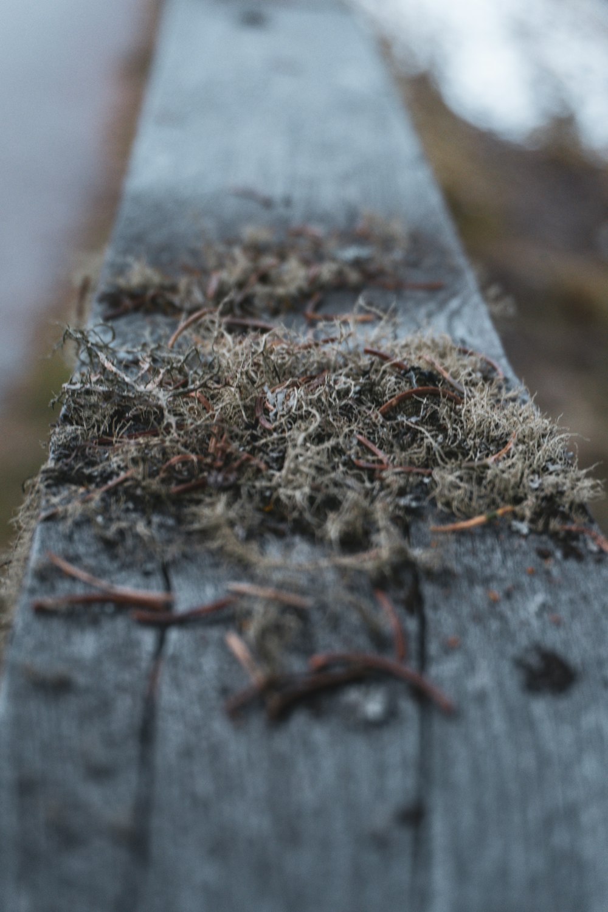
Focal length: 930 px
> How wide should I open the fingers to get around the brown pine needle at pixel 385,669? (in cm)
0.2 centimetres
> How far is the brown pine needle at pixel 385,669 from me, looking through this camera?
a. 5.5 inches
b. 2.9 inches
a. 5.5 inches
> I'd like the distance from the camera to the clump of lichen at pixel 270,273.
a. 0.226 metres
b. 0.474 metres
a. 0.226 metres
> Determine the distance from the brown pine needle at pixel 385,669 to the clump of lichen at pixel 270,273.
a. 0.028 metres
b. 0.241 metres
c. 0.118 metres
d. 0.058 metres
c. 0.118 metres
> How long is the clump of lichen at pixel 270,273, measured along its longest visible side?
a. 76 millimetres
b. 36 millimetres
a. 76 millimetres
